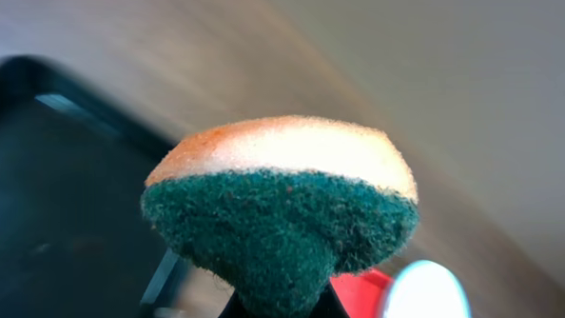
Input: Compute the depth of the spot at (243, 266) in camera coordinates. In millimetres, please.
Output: roughly 67 mm
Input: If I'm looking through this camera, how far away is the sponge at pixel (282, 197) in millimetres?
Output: roughly 59 mm
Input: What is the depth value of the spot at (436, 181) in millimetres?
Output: roughly 582 mm
